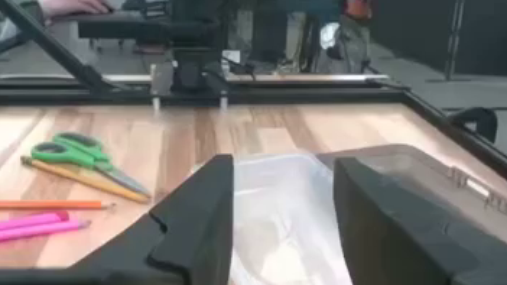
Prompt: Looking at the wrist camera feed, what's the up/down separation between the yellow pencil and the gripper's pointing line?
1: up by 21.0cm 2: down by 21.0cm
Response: 2

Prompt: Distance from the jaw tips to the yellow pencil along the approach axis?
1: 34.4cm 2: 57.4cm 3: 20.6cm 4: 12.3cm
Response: 1

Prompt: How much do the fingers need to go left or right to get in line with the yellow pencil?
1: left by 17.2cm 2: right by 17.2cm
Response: 1

